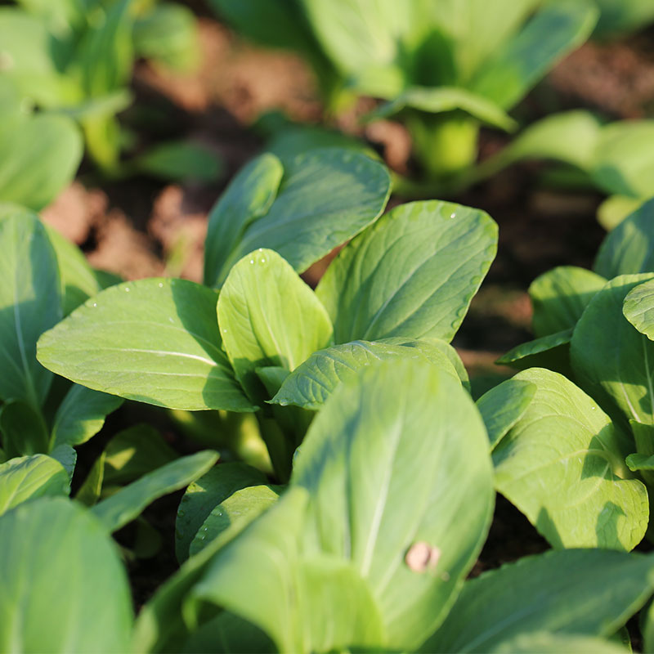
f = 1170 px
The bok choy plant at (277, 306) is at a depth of 17.7 in.
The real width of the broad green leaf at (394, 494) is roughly 2.8 in.
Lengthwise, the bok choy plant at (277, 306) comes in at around 7.1 in.
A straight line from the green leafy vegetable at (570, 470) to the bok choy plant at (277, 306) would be 5.0 in long.
